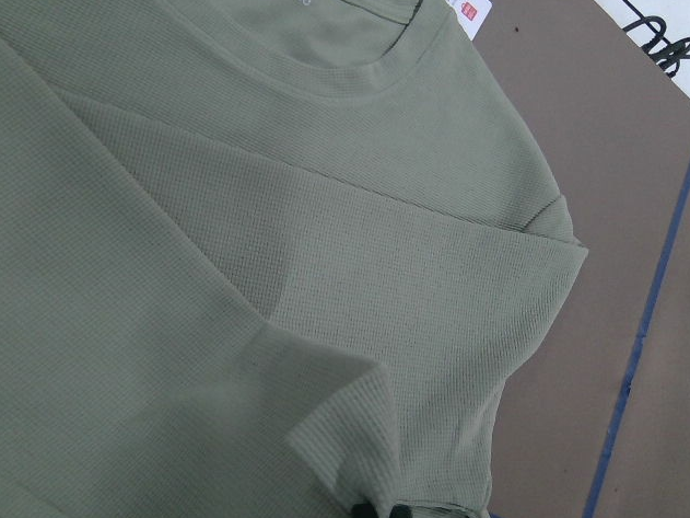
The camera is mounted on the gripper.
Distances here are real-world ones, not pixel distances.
The distance of point x=469, y=269 from point x=290, y=34 is about 0.18 metres.
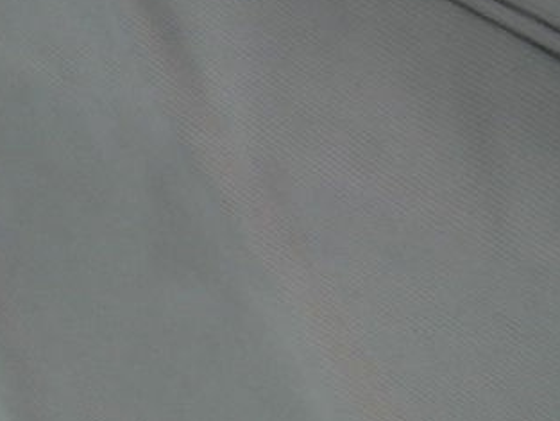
The distance of point x=478, y=8 from point x=367, y=33 is about 0.04 metres.
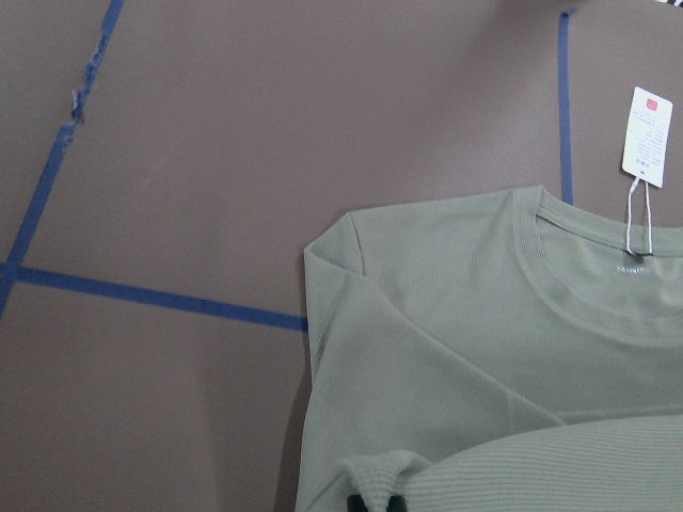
The distance of point x=412, y=363 from point x=148, y=396 is about 0.17 metres.
